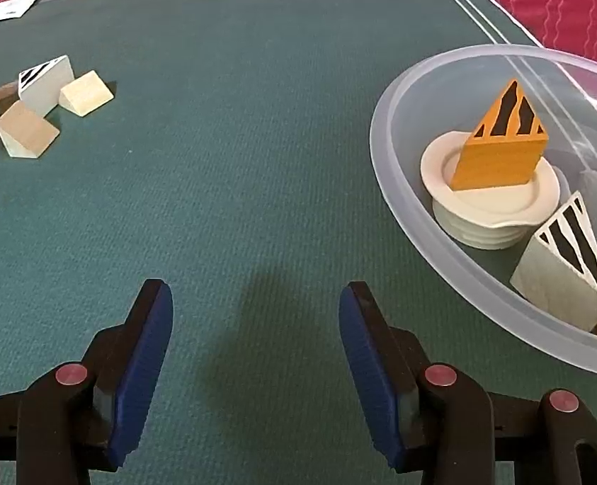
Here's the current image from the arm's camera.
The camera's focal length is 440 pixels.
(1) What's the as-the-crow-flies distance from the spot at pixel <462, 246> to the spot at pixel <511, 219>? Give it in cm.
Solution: Looks like 2.5 centimeters.
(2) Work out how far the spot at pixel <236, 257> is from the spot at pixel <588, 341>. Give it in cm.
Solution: 14.2 centimeters or so.
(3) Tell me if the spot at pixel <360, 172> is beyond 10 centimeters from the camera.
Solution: yes
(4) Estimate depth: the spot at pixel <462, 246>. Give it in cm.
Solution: I'd estimate 18.0 centimeters.
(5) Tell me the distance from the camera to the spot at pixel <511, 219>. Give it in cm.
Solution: The camera is 16.4 centimeters from the spot at pixel <511, 219>.
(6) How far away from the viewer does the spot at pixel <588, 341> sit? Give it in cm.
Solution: It's about 11.0 centimeters away.
